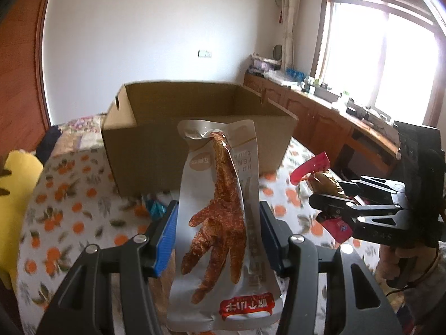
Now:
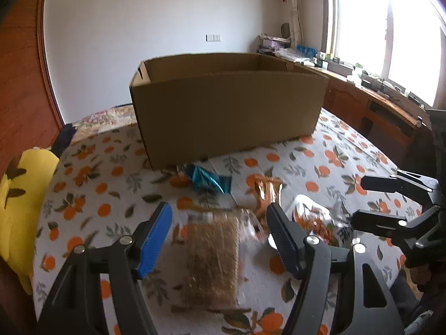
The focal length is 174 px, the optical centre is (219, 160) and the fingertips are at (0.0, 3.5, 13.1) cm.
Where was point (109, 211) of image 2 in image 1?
[82, 229]
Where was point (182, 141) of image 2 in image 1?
[146, 176]
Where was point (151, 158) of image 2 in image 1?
[119, 187]
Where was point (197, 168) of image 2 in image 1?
[156, 201]
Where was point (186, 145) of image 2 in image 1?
[149, 179]
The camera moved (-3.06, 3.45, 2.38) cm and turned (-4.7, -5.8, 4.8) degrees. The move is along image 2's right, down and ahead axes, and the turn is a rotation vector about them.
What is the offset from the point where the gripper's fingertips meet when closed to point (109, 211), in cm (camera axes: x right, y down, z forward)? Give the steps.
In image 1: (82, 229)
Lens distortion: too large to triangulate
Depth ≈ 17.4 cm
Right of the camera ≈ -13.3 cm
Down from the camera ≈ 6.1 cm
From the fingertips = (right, down, depth) − fingertips = (-13.3, 6.1, 17.4) − (0.0, 3.5, 13.1) = (-13.3, 2.6, 4.3) cm
If I closed now, would that point be between the fingertips? no
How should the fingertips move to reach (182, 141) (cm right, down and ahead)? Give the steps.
In image 1: (146, 176)
Lens distortion: too large to triangulate
Depth ≈ 21.4 cm
Right of the camera = (x − centre x) × depth ÷ focal length = (182 − 219) × 21.4 ÷ 174 = -4.6 cm
Down from the camera = (y − centre y) × depth ÷ focal length = (141 − 160) × 21.4 ÷ 174 = -2.3 cm
From the fingertips = (right, down, depth) − fingertips = (-4.6, -2.3, 21.4) − (0.0, 3.5, 13.1) = (-4.6, -5.8, 8.3) cm
If I closed now, would that point be between the fingertips? no
